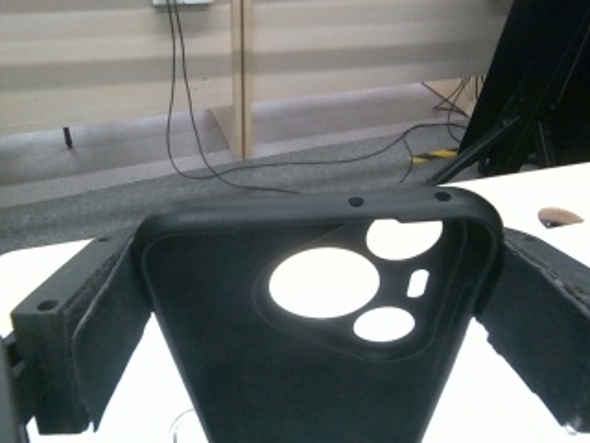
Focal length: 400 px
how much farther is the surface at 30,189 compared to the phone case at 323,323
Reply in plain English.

1352mm behind.

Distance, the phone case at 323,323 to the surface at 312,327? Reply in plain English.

It comes to 3mm.

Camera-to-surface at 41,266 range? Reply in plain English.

Somewhere near 332mm.

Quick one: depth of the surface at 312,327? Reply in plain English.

Close to 100mm.

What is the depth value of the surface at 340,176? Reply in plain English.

Approximately 1605mm.

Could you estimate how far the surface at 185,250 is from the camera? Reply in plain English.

About 83mm.

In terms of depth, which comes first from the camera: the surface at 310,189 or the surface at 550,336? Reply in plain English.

The surface at 550,336 sits closer.

